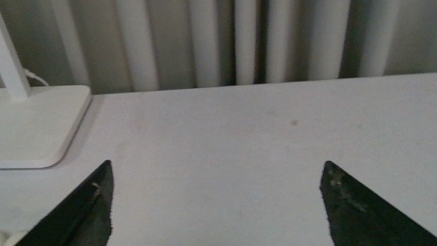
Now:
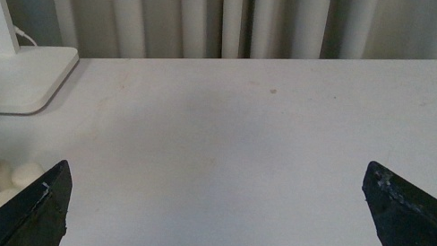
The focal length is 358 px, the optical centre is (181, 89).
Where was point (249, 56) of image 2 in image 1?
[265, 79]
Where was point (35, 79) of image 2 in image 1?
[50, 127]
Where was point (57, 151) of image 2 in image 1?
hidden
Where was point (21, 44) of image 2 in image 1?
[32, 85]
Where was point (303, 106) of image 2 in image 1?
[327, 139]
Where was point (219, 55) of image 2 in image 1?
[234, 79]
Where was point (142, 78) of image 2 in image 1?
[158, 115]
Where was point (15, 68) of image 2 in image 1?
[29, 115]
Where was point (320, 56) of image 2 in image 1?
[338, 74]
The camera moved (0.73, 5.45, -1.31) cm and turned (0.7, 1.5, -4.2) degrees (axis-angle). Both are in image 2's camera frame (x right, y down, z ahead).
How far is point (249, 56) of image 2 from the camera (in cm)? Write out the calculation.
Match in image 1: (265, 79)
Lens distortion: small
Without the rotation = (265, 79) rotated by (-0.7, -1.5, 4.2) degrees = (256, 89)
Shift in y = 89 - 56 = 33 px
Pixels from centre = 89 - 89 = 0 px
Depth = (focal length · move down - pixels from centre · move ahead) / shift = (358 · 5.45 - 0 · (-1.31)) / 33 = (1951.1 - 0) / 33 = 1951.1 / 33 = 59.1 cm
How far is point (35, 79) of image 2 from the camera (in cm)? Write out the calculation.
Match in image 1: (50, 127)
Lens distortion: small
Without the rotation = (50, 127) rotated by (-0.7, -1.5, 4.2) degrees = (36, 122)
Shift in y = 122 - 79 = 43 px
Pixels from centre = 122 - 89 = 33 px
Depth = (focal length · move down - pixels from centre · move ahead) / shift = (358 · 5.45 - 33 · (-1.31)) / 43 = (1951.1 - (-43.23)) / 43 = 1994.33 / 43 = 46.4 cm
